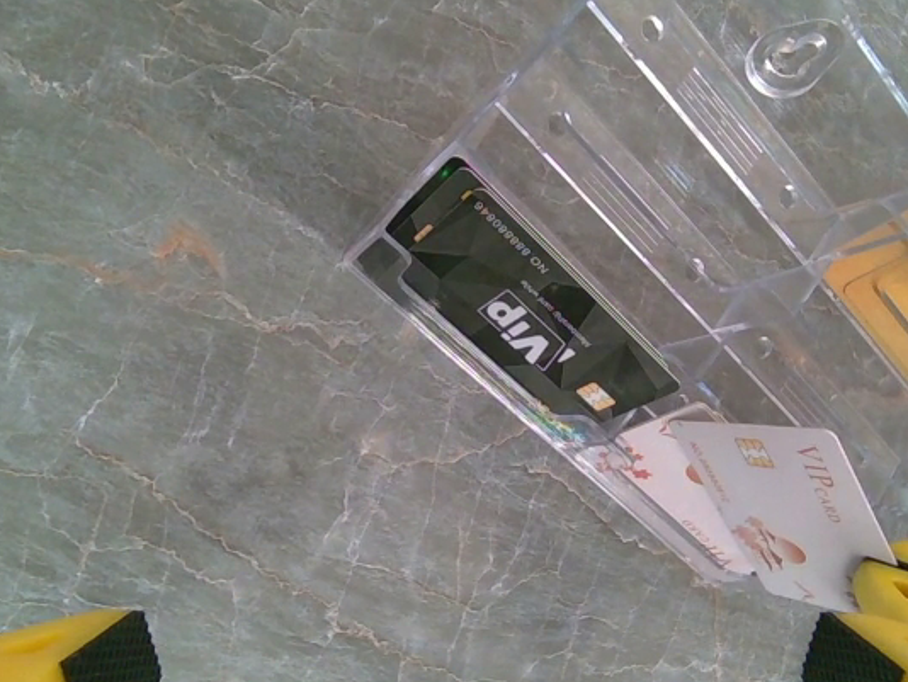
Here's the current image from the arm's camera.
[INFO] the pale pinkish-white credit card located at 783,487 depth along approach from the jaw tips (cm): 10.0
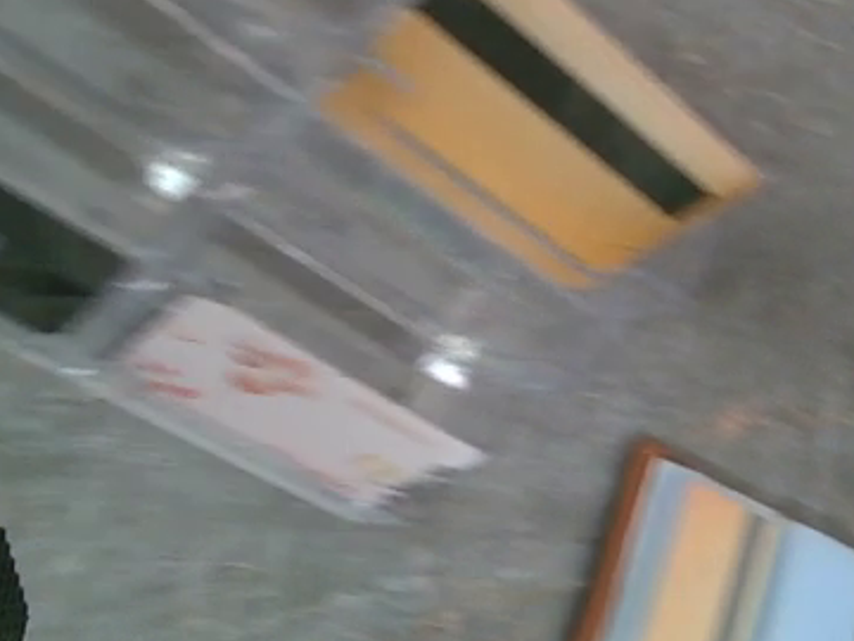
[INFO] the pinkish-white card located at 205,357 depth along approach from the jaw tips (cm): 12.5
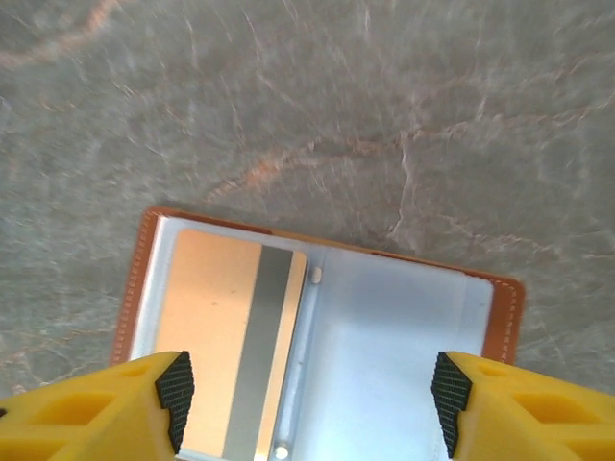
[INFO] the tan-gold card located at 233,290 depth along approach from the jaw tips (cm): 5.7
